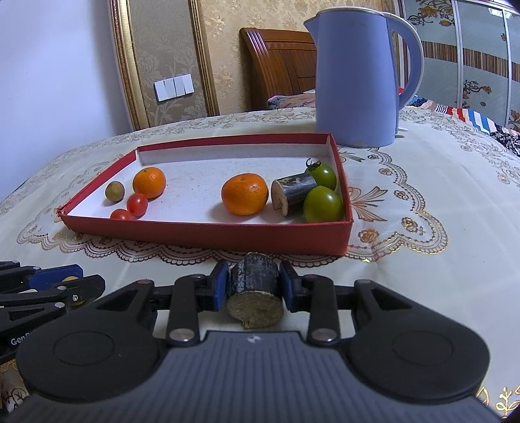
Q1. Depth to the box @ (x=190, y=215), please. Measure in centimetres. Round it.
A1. Somewhere near 24 centimetres.

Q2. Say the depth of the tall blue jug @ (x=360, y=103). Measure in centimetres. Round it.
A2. Roughly 32 centimetres from the viewpoint.

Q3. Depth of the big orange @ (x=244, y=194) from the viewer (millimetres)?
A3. The big orange @ (x=244, y=194) sits about 213 millimetres away.

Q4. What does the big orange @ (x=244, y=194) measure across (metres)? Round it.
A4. That'd be about 0.04 metres.

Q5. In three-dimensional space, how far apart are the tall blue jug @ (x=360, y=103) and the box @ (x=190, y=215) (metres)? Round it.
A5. 0.29 metres or so.

